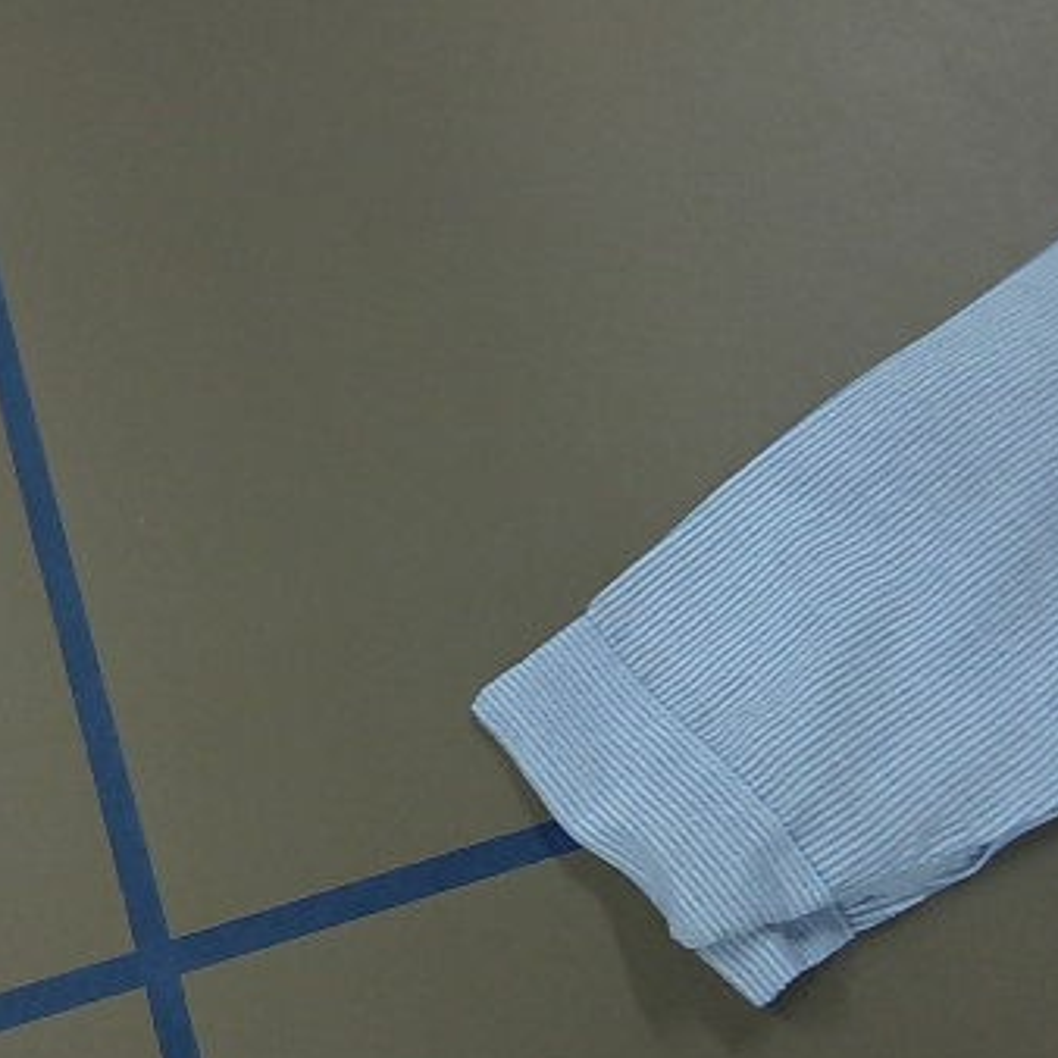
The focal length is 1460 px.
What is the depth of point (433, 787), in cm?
41.1
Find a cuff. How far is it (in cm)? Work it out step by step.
Location: (633, 787)
Edges: (520, 665), (809, 965)
Span in the image = sqrt((809 - 520)^2 + (965 - 665)^2) = 417 px
True span ≈ 11.2 cm
Distance = focal length * true span / span in the image = 1460 * 11.2 / 417 = 39.2 cm
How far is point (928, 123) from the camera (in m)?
0.467
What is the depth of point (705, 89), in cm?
47.6
